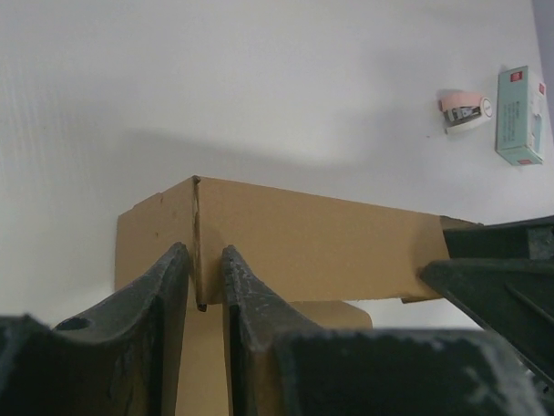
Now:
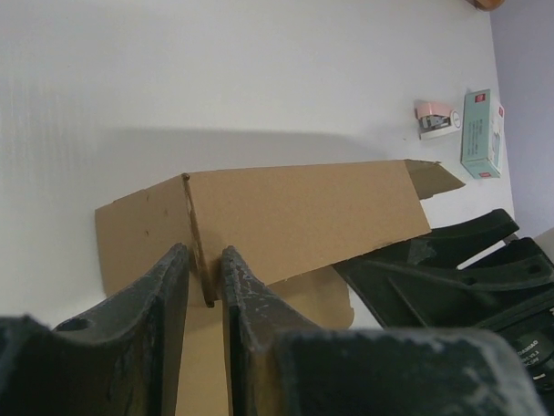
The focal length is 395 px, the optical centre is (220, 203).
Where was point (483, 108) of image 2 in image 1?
[520, 88]
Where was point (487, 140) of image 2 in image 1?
[526, 124]
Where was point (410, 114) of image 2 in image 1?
[433, 108]
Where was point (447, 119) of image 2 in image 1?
[477, 109]
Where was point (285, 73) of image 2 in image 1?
[286, 90]
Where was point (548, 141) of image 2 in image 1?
out of view
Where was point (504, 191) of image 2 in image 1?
[549, 173]
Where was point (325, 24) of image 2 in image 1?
[330, 26]
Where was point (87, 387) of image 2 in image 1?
on the gripper
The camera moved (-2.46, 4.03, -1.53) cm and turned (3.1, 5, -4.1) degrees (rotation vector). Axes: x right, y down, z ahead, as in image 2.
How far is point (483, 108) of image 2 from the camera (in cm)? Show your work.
Match in image 1: (520, 88)
Lens distortion: small
With the camera's turn undone = (520, 88) rotated by (-3.1, -5, 4.1) degrees = (472, 136)
Disparity in y = 136 - 108 = 28 px
Pixels from centre = 136 - 203 = -67 px
Depth = (focal length * move down - pixels from centre * move ahead) / disparity = (395 * 4.03 - (-67) * (-1.53)) / 28 = (1591.85 - 102.51) / 28 = 1489.34 / 28 = 53.2 cm
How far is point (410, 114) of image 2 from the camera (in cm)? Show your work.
Match in image 1: (433, 108)
Lens distortion: small
With the camera's turn undone = (433, 108) rotated by (-3.1, -5, 4.1) degrees = (394, 147)
Disparity in y = 147 - 114 = 33 px
Pixels from centre = 147 - 203 = -56 px
Depth = (focal length * move down - pixels from centre * move ahead) / disparity = (395 * 4.03 - (-56) * (-1.53)) / 33 = (1591.85 - 85.68) / 33 = 1506.17 / 33 = 45.6 cm
